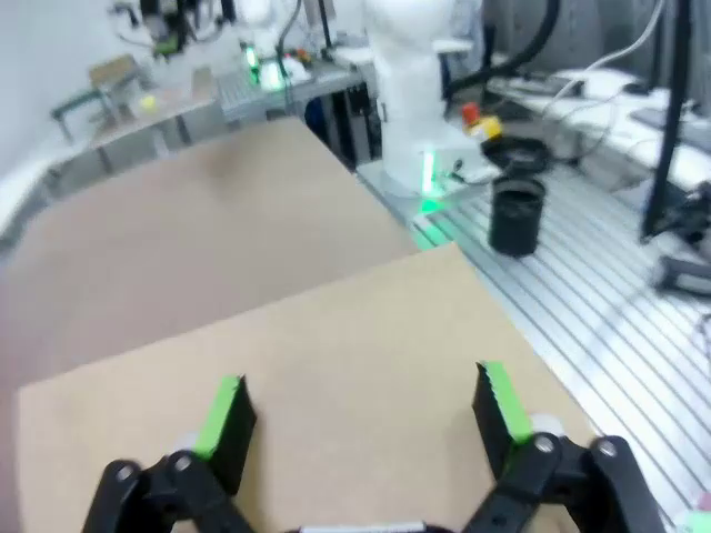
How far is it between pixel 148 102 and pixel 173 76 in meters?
0.881

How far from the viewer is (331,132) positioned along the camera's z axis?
1.984 m

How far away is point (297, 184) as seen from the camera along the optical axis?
0.530 metres

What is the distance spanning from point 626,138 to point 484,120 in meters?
0.299

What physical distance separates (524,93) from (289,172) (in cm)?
64.3

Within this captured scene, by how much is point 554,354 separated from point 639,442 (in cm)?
15.1

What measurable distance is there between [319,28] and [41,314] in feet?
7.775

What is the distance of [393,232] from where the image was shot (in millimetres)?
419

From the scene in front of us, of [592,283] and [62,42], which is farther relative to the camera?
[62,42]

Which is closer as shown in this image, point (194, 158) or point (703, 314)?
point (703, 314)

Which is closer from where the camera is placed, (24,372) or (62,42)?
(24,372)

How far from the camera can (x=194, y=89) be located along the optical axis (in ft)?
5.207

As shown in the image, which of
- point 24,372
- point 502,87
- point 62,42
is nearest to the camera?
point 24,372

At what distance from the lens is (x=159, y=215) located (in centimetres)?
52.2

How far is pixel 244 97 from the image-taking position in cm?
160.0

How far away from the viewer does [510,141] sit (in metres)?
0.817

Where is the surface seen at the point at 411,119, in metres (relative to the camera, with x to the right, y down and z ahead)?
(0.095, -0.258, 0.643)

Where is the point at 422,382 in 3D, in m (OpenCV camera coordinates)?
(0.029, 0.047, 0.167)

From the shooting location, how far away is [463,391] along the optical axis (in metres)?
0.162

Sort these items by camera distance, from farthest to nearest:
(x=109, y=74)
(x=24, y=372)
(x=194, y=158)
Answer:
(x=109, y=74), (x=194, y=158), (x=24, y=372)

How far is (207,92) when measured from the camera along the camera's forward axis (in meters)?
1.517

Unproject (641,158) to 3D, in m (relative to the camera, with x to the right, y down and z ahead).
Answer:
(0.508, -0.203, 0.568)

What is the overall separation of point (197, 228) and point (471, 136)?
22.54 inches
